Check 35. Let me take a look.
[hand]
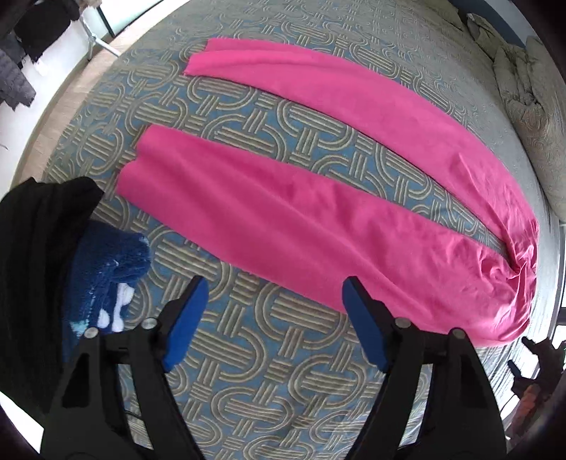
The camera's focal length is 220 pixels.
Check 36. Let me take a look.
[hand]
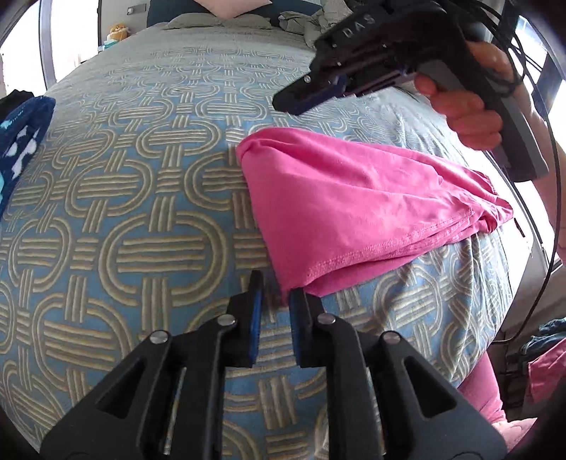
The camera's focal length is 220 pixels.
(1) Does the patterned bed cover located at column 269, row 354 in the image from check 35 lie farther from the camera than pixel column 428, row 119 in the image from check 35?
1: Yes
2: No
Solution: 2: No
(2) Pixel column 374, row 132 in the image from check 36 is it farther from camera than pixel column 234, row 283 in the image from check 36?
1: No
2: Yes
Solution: 2: Yes
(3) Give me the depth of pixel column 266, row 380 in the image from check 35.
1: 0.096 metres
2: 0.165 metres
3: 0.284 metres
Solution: 2: 0.165 metres
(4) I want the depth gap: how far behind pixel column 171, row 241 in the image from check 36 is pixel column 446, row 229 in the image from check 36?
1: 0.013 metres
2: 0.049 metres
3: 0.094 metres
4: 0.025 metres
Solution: 2: 0.049 metres
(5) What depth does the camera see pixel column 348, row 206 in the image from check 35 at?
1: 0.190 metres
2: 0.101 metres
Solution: 1: 0.190 metres
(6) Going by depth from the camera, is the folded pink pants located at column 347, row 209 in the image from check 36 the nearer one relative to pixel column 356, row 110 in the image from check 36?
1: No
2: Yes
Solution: 2: Yes
